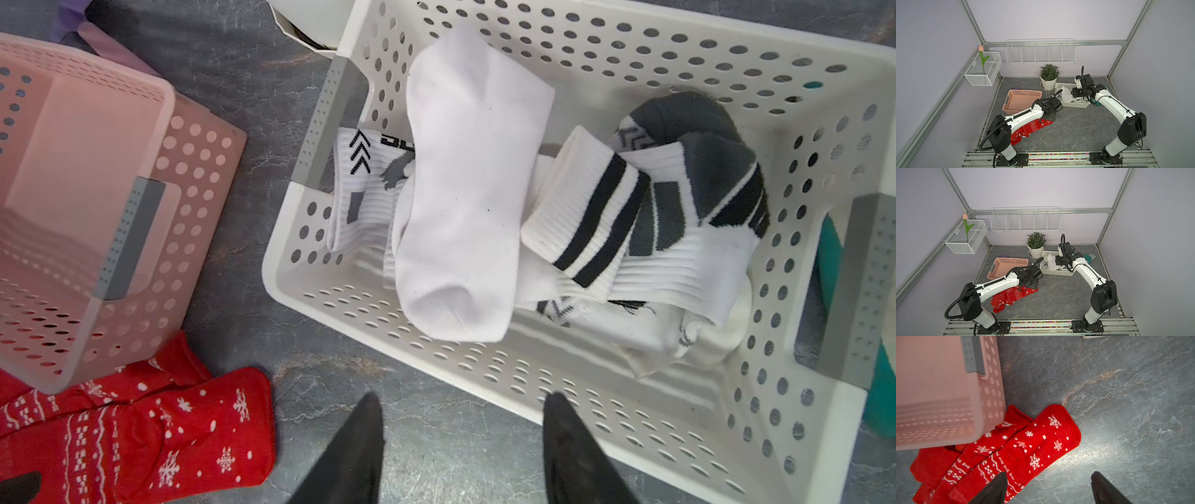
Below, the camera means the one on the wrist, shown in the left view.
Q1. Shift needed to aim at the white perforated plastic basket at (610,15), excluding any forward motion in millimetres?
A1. Move 81 millimetres to the right and 85 millimetres up to align with the white perforated plastic basket at (610,15).

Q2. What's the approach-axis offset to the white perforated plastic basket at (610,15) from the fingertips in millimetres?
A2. Roughly 165 millimetres ahead of the tips.

